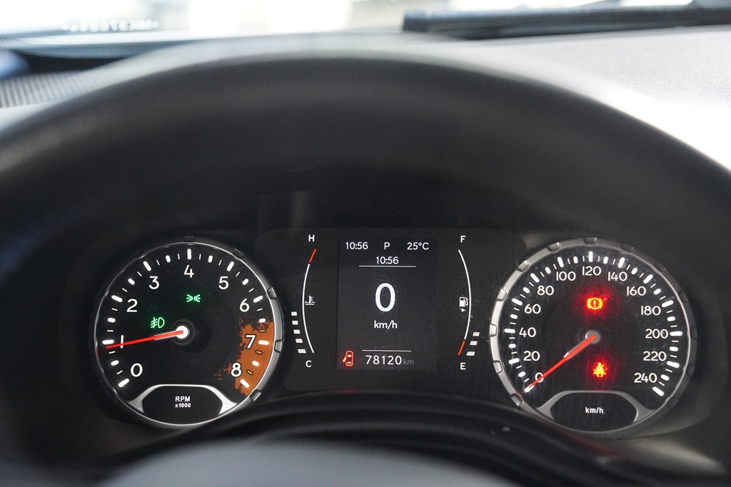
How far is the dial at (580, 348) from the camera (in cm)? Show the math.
Opposite edges: (489, 335), (697, 335)
Physical span ≈ 11.0 cm
Span in the image = 697 - 489 = 208 px
Focal length ≈ 1120 px
Distance = focal length · physical span / span in the image = 1120 · 11.0 / 208 = 59.2 cm
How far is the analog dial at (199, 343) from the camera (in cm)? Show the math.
Opposite edges: (187, 236), (187, 426)
Physical span ≈ 10.4 cm
Span in the image = 426 - 236 = 190 px
Distance = focal length · physical span / span in the image = 1120 · 10.4 / 190 = 61.3 cm
